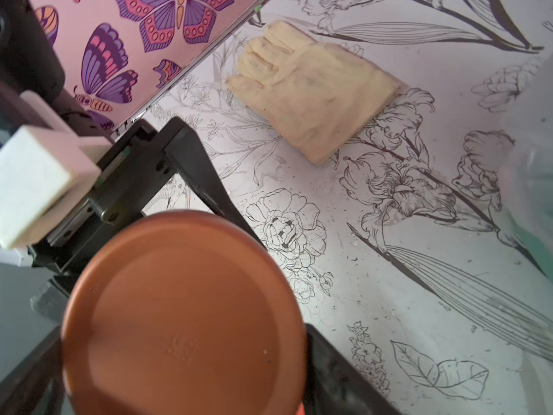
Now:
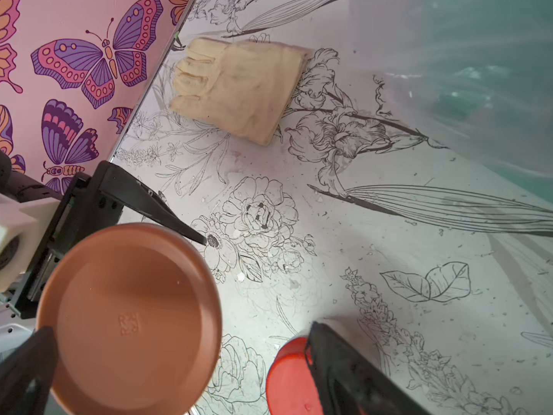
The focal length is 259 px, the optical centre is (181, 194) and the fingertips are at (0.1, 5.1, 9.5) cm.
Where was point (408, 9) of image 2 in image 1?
out of view
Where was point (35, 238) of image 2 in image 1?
[86, 188]
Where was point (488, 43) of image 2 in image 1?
out of view
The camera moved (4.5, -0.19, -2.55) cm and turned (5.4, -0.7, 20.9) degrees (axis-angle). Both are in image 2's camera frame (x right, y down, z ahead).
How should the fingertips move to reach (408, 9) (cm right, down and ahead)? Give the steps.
Same point in image 1: out of view, so can't triangulate
Depth ≈ 11.1 cm
Right of the camera ≈ 9.8 cm
Down from the camera ≈ -7.4 cm
Offset = (right, down, depth) − fingertips = (9.8, -7.4, 11.1) − (0.1, 5.1, 9.5) = (9.7, -12.5, 1.6) cm
Between the fingers? no
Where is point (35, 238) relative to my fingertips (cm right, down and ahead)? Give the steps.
Same point in image 1: (86, 188)
Lens distortion: small
Without the rotation = (86, 188) rotated by (-5.4, 0.7, -20.9) degrees = (97, 246)
Shift in x = 97 − 35 = 62 px
Pixels from centre = 97 − 181 = -84 px
Depth = (focal length × move right − pixels from centre × move ahead) ÷ shift = (259 × 4.5 − (-84) × (-2.55)) ÷ 62 = (1165.5 − 214.2) ÷ 62 = 951.3 ÷ 62 = 15.3 cm
Right of the camera = (x − centre x) × depth ÷ focal length = (35 − 181) × 15.3 ÷ 259 = -8.6 cm
Down from the camera = (y − centre y) × depth ÷ focal length = (238 − 194) × 15.3 ÷ 259 = 2.6 cm
Offset = (right, down, depth) − fingertips = (-8.6, 2.6, 15.3) − (0.1, 5.1, 9.5) = (-8.7, -2.5, 5.8) cm
Between the fingers? no
